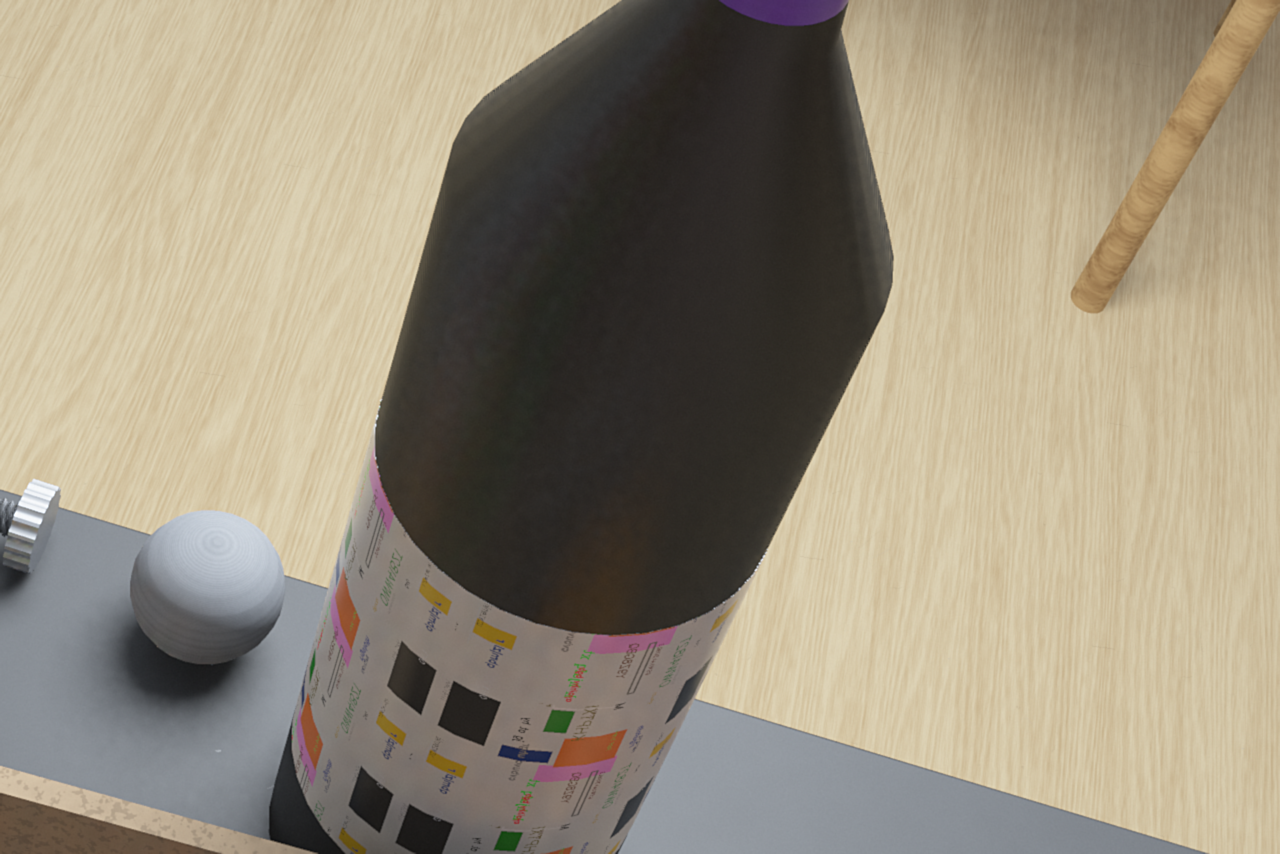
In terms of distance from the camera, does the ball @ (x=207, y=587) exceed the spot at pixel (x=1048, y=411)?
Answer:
No.
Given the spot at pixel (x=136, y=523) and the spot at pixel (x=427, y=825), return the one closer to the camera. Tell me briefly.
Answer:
Going with the spot at pixel (x=427, y=825).
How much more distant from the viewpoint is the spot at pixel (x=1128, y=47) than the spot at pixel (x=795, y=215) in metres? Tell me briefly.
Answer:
Looks like 1.662 metres.
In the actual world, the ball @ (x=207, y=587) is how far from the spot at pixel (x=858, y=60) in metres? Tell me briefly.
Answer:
About 1.436 metres, straight-line.
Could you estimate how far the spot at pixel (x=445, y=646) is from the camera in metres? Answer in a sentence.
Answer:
That's 0.529 metres.
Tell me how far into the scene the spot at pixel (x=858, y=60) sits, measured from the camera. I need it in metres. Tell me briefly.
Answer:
Close to 2.012 metres.
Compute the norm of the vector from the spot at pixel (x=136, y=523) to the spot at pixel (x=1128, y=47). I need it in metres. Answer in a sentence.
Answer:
It's about 0.976 metres.
